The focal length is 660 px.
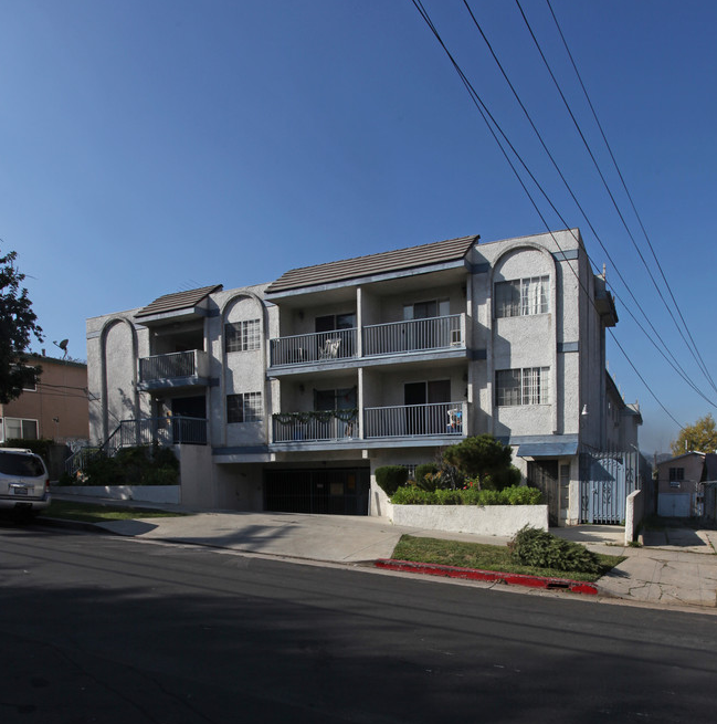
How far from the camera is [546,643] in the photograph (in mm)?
6665

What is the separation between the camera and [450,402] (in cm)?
2079

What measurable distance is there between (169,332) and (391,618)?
21917 millimetres

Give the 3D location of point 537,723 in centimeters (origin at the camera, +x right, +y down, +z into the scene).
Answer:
(124, 251, 451)

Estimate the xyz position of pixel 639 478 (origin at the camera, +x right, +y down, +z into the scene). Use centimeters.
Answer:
(878, 363, 2051)

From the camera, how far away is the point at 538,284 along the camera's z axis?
20.3 metres

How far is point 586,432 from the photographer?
20572 mm

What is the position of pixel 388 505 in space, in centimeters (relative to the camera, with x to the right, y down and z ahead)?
(93, 447, 2035)

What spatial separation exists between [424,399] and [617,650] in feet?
53.1

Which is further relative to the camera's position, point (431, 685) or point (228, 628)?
point (228, 628)

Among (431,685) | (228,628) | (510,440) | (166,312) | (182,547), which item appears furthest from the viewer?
(166,312)

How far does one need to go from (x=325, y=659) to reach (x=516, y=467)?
15.0 metres

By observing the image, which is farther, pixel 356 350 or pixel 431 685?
pixel 356 350

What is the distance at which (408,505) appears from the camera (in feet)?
58.4

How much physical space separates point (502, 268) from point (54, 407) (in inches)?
972

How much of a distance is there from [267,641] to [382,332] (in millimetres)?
16388

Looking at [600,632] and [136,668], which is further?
[600,632]

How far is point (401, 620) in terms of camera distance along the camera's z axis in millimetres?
7416

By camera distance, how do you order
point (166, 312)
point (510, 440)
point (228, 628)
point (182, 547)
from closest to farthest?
point (228, 628), point (182, 547), point (510, 440), point (166, 312)

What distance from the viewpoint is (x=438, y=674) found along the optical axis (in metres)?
5.49

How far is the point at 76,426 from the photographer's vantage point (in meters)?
35.1

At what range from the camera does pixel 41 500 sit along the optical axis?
15.5 metres

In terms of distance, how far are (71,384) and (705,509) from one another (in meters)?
31.5
